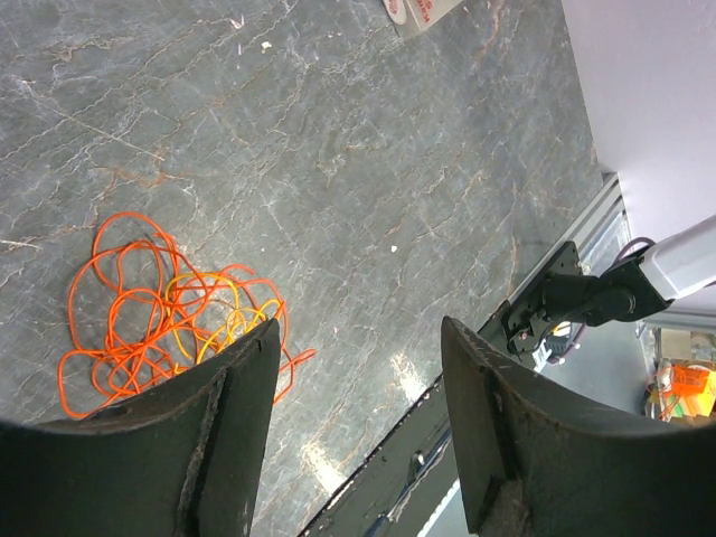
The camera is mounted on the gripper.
**Question:** For this photo, is the point at 512,426 or the point at 140,86 closer to the camera?
**Answer:** The point at 512,426

**Question:** Depth reading at the point at 367,499, in inches? A rough figure will do.
**Answer:** 16 in

**Question:** Estimate the distance between the camera and the point at 589,386. Measure in inches. A rough figure will do.
**Answer:** 27 in

**Question:** If I'm looking through this camera, how far away is the point at 695,375, in inches? A rough figure will do.
**Answer:** 36 in

**Question:** Which one is deeper in the image, the point at 331,140 or the point at 429,492?
**Answer:** The point at 429,492

**Question:** Please estimate how far the point at 429,492 lies from the point at 512,426. Measure in inches. A rough figure will do.
**Answer:** 17 in

